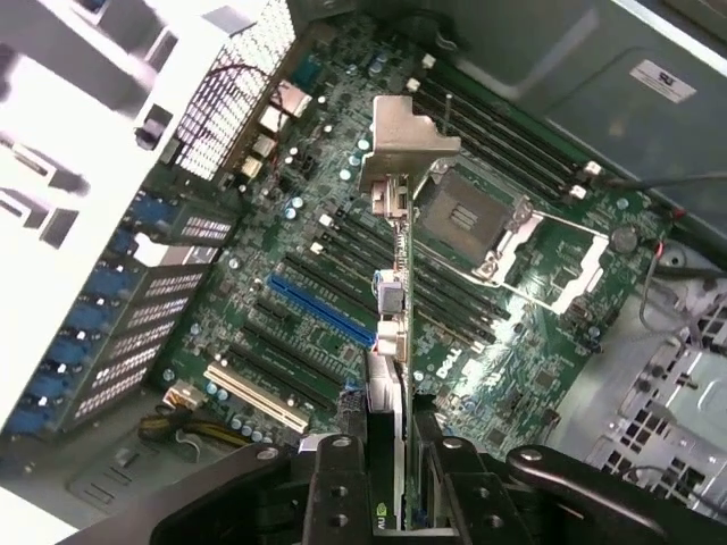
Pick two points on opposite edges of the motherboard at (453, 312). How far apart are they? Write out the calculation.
Physical size ≈ 29.9 cm
Edge pixels: (234, 185), (573, 382)
Size in pixels = √((573 - 234)² + (382 - 185)²) = 392 px
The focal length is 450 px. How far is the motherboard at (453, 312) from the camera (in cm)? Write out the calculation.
Depth = focal length × physical size / size in pixels = 450 × 29.9 / 392 = 34.3 cm
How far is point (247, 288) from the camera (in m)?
0.342
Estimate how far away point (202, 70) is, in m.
0.187
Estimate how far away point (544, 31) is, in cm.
24.5
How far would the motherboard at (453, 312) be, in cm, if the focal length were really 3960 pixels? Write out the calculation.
Depth = focal length × physical size / size in pixels = 3960 × 29.9 / 392 = 302.1 cm
